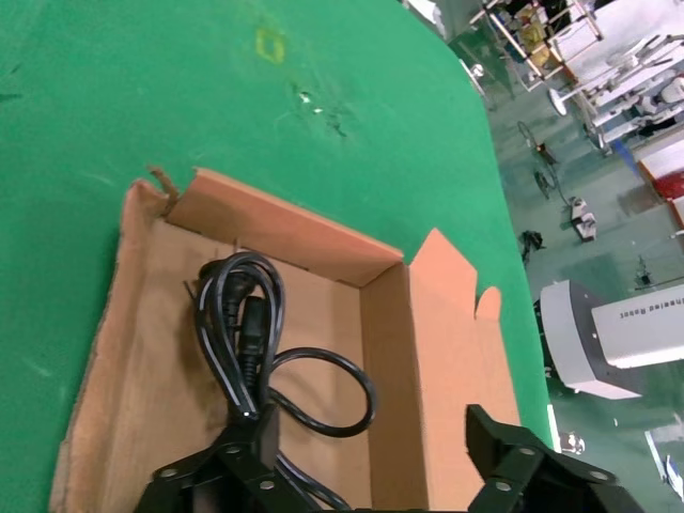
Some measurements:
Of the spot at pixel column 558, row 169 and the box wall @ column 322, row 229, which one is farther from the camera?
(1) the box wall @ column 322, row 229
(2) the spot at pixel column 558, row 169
2
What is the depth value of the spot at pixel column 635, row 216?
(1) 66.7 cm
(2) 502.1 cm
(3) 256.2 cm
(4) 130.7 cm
2
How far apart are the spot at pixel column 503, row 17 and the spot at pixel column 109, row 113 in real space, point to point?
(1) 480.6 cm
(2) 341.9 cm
1
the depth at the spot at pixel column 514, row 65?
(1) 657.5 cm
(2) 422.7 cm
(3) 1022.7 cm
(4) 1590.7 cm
2
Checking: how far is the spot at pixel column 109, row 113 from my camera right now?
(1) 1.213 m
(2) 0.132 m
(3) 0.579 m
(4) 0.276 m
4
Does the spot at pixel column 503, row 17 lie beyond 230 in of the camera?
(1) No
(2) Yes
1
